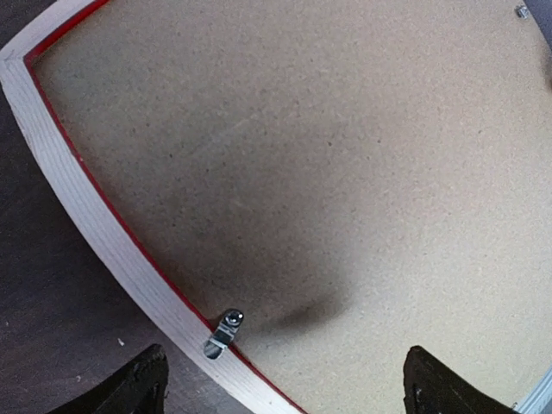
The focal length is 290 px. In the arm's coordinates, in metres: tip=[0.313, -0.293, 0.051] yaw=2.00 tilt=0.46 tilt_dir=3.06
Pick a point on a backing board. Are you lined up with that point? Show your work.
Backing board: pixel (302, 285)
Going straight down, the gripper lands at: (271, 336)
Offset right in the picture ≈ 0.013 m
Offset up in the picture ≈ 0.024 m
Picture right, in the arm's axes = (cos(yaw), sin(yaw)) = (cos(2.00), sin(2.00)) = (-0.416, 0.909)
Picture up, in the arm's axes = (-sin(yaw), cos(yaw)) = (-0.909, -0.416)
Move = offset right × picture right + offset up × picture up = 0.013 × (-0.416, 0.909) + 0.024 × (-0.909, -0.416) = (-0.027, 0.002) m
Target = tip + move = (0.313, -0.293) + (-0.027, 0.002) = (0.286, -0.291) m
Distance to move = √((-0.027)² + 0.002²) = 0.027 m
Lined up (within 0.02 m)? 0.027 ≥ 0.02, so no
